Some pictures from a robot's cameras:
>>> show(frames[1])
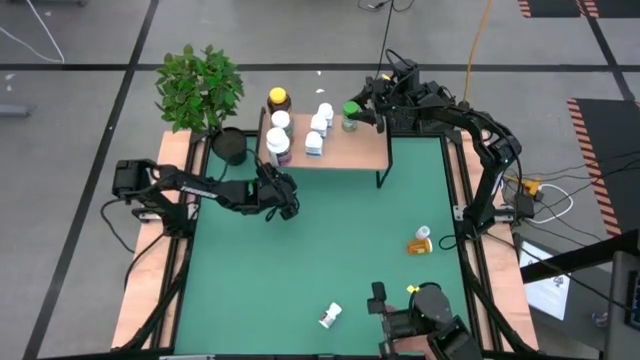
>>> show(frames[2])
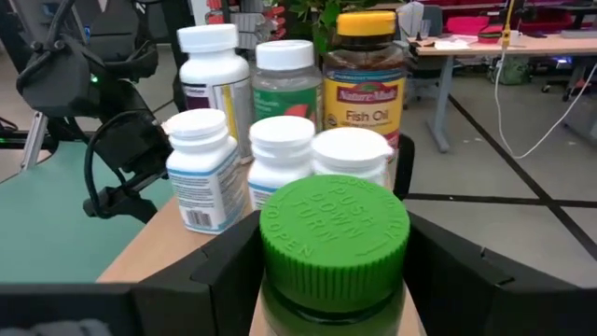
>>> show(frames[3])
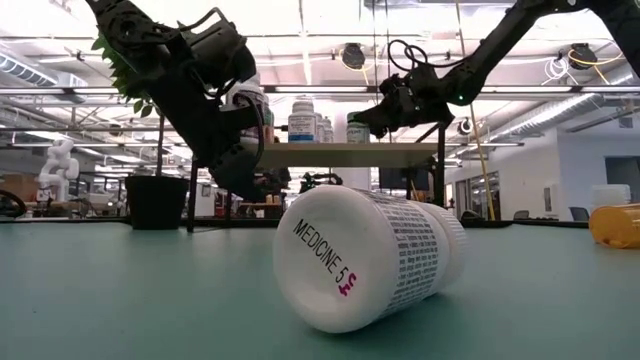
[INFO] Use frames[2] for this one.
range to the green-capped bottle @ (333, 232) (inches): 3.2
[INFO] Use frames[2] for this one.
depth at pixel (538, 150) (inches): 97.4
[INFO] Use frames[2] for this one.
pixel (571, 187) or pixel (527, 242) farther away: pixel (571, 187)
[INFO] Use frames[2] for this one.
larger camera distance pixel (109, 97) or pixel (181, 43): pixel (109, 97)
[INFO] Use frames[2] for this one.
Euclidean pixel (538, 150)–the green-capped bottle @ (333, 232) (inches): 122.3
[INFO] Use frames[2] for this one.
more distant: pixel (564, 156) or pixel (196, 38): pixel (564, 156)
